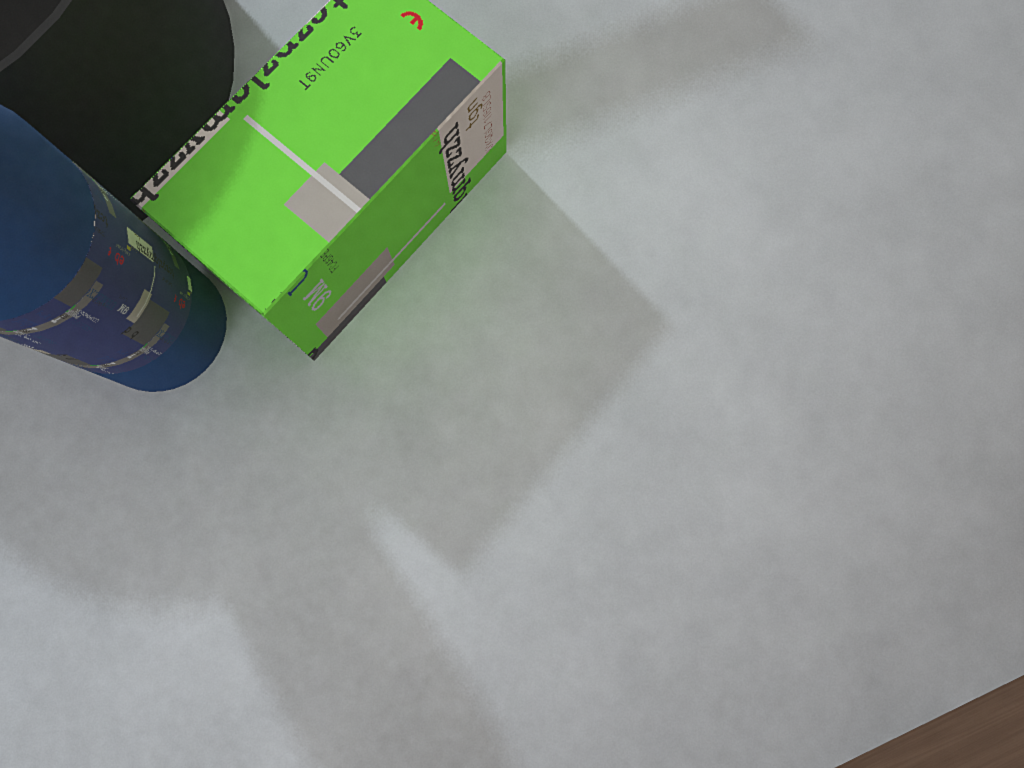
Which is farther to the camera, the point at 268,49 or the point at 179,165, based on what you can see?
the point at 268,49

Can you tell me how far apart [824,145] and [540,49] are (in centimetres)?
14.1

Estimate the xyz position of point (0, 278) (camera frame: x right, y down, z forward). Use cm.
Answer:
(-13.9, -2.9, 21.7)

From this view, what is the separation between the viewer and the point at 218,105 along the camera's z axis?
0.365 m

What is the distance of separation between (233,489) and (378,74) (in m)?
0.180

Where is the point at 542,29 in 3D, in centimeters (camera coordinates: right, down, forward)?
(1.5, -17.0, 38.4)

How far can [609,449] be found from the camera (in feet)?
1.134

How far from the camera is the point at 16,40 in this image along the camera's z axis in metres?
0.377

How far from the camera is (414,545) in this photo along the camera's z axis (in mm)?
338

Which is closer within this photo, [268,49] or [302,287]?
[302,287]

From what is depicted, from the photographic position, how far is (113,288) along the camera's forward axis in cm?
26.1

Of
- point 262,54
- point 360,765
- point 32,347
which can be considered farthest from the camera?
point 262,54

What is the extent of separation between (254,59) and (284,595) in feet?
0.817

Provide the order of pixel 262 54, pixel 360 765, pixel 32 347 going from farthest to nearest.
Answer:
pixel 262 54
pixel 360 765
pixel 32 347

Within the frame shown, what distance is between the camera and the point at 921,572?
33.6cm

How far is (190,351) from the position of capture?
33.0cm

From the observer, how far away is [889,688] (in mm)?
327

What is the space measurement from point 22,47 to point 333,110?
9.9 centimetres

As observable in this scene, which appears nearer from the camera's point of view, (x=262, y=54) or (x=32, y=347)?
(x=32, y=347)

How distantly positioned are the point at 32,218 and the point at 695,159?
27.2 centimetres

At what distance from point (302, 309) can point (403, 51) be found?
10.4 centimetres

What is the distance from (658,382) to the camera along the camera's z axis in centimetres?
35.1

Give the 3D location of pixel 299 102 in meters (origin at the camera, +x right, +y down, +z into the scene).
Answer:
(-0.079, -0.104, 0.295)
